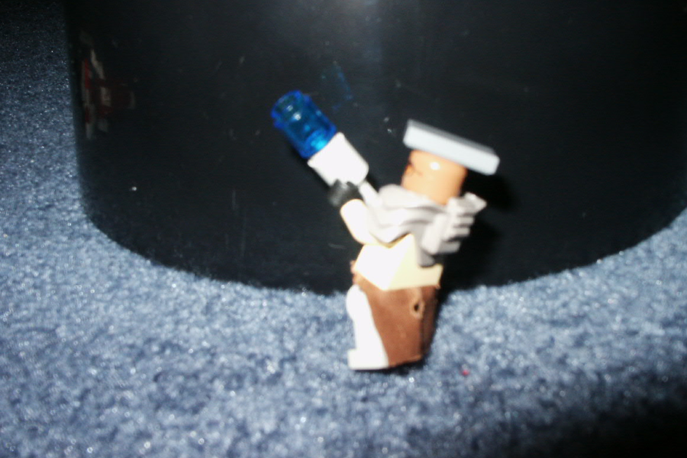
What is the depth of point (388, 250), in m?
0.13
